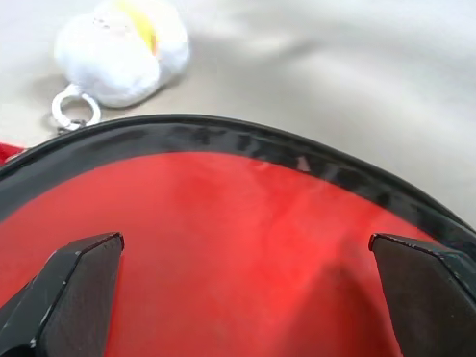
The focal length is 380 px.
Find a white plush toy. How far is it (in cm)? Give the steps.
Location: (119, 52)
Edges: (90, 13), (135, 103)
Size in the image = √((135 − 90)² + (103 − 13)²) = 101 px
True size ≈ 5.1 cm
Depth = focal length × true size ÷ size in the image = 380 × 5.1 ÷ 101 = 19.2 cm
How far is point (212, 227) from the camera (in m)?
0.12
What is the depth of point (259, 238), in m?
0.12
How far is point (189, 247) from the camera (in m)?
0.12
